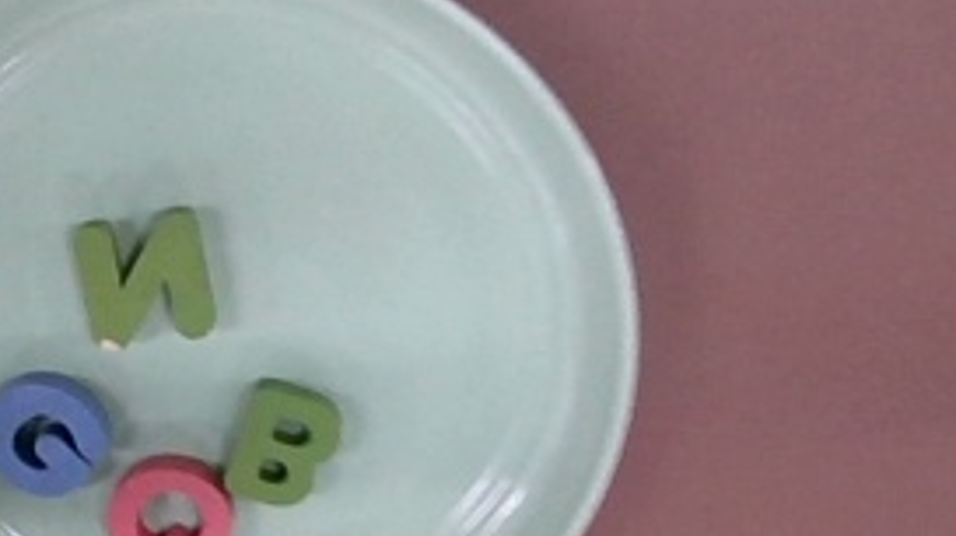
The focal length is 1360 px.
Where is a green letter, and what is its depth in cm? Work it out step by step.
Location: (166, 268)
Edges: (83, 290), (204, 270)
Span in pixels = sqrt((204 - 83)^2 + (290 - 270)^2) = 123 px
Actual span: about 3.0 cm
Depth = focal length * actual span / span in pixels = 1360 * 3.0 / 123 = 33.2 cm
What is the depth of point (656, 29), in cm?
31.0
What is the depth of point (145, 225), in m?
0.326
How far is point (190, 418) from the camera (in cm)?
34.6
